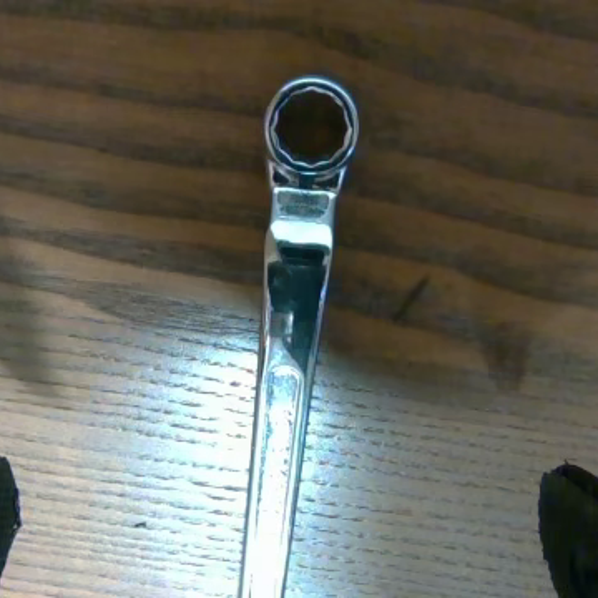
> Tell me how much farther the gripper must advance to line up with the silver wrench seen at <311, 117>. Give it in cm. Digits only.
2.8
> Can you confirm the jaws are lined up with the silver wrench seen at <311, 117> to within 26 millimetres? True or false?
False.
